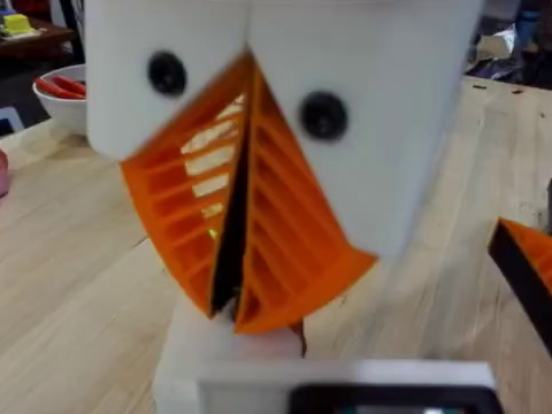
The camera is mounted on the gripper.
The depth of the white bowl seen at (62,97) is 58.9 centimetres.
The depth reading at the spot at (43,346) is 33.0 centimetres.
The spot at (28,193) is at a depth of 49.8 centimetres.
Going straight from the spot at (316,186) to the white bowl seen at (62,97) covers 58.0 centimetres.
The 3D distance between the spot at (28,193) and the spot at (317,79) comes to 49.8 centimetres.
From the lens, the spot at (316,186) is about 11.5 centimetres away.
